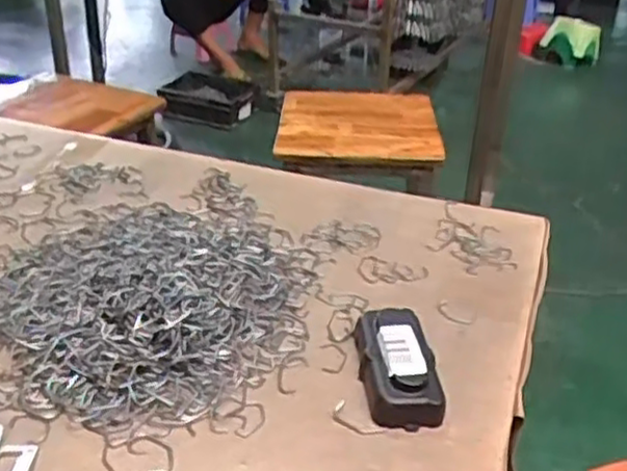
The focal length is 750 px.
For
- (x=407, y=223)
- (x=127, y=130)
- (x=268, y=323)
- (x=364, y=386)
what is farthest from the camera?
(x=127, y=130)

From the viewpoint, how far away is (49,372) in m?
0.532

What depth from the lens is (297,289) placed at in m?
0.630

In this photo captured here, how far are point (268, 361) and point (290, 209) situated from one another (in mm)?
225

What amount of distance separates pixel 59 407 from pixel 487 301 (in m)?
0.348

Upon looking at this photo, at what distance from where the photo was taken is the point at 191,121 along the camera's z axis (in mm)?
2782

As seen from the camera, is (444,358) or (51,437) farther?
(444,358)

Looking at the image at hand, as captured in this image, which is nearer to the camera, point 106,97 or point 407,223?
point 407,223

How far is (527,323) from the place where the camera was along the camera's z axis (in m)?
0.604

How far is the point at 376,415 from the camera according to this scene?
20.00 inches

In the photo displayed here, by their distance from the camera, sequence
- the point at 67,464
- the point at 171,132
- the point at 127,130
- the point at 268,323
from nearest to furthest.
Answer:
the point at 67,464 → the point at 268,323 → the point at 127,130 → the point at 171,132

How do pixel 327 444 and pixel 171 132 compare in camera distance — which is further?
pixel 171 132

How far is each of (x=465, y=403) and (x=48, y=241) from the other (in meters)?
0.404

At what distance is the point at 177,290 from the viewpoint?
58.4 centimetres

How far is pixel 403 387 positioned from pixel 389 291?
0.480 ft

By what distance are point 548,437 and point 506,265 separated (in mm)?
1048

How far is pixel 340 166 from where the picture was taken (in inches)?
51.96

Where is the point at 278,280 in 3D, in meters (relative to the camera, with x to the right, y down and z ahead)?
(-0.030, 0.038, 0.633)

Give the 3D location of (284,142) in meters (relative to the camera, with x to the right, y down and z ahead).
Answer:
(-0.051, -0.162, 1.305)

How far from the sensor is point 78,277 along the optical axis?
63.0cm

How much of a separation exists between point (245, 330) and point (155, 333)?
0.225ft

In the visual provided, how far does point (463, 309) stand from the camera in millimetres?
617

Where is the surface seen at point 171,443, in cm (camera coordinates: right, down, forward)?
(-9.2, 13.5, 48.9)
